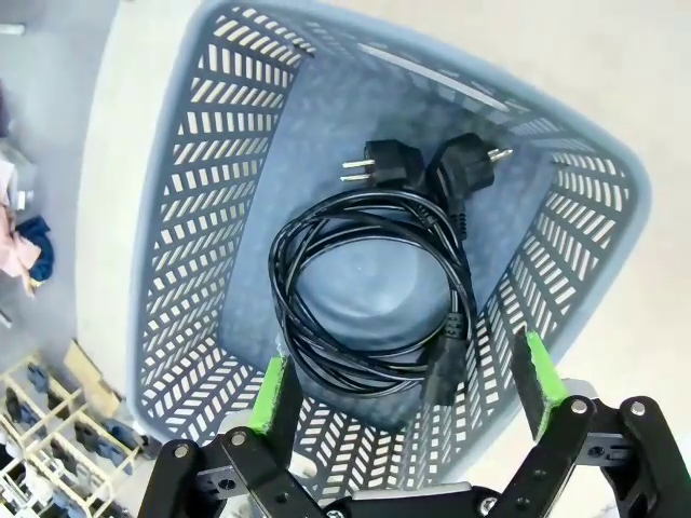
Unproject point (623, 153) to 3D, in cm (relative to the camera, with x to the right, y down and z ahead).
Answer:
(10.9, -4.4, 12.3)

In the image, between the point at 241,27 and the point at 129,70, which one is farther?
the point at 129,70

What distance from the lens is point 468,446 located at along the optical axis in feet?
0.64

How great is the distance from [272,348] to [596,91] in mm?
344

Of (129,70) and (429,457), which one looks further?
(129,70)

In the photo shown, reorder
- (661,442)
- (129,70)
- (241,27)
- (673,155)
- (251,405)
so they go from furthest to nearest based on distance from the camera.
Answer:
(129,70) → (251,405) → (673,155) → (241,27) → (661,442)

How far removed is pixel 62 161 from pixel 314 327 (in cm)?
192.0

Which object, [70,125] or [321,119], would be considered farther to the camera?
[70,125]

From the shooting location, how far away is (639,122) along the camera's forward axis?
21.3 centimetres

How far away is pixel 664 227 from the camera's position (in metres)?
0.23

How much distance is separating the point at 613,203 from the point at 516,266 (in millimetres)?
109

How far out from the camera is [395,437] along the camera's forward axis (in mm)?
340

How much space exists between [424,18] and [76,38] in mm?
1882

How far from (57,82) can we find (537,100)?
82.92 inches

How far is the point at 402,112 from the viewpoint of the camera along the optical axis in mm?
257

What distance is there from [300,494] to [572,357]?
0.959 ft

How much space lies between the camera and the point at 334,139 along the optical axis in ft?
0.90

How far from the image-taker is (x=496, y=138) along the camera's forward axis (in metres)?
0.24

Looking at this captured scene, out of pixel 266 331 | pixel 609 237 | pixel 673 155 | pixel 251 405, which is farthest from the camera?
pixel 266 331

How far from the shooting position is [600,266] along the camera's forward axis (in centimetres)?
14.6

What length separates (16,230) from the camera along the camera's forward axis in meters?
1.63

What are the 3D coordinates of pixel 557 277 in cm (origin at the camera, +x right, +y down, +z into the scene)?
(11.0, 0.7, 18.5)

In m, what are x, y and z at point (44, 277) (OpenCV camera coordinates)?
(-1.748, 0.075, 1.791)
